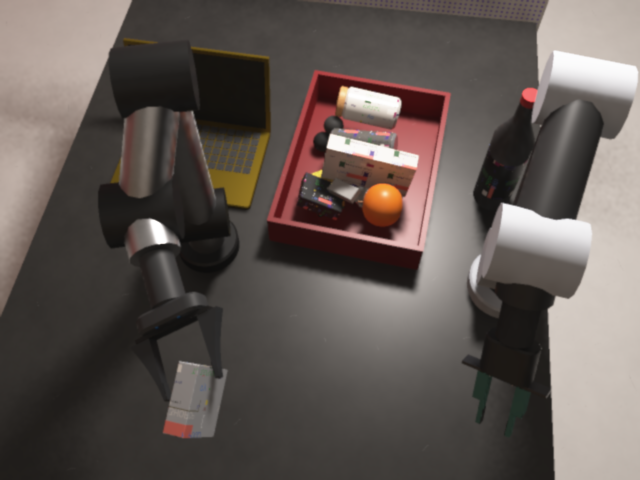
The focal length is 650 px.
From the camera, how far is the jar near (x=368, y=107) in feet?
4.4 ft
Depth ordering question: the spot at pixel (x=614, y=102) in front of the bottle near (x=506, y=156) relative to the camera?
yes
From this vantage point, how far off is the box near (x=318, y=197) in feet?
4.2 ft
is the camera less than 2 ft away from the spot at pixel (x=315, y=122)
no
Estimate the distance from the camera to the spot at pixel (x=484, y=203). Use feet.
4.4 ft
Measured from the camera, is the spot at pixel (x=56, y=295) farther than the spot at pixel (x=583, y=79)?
yes
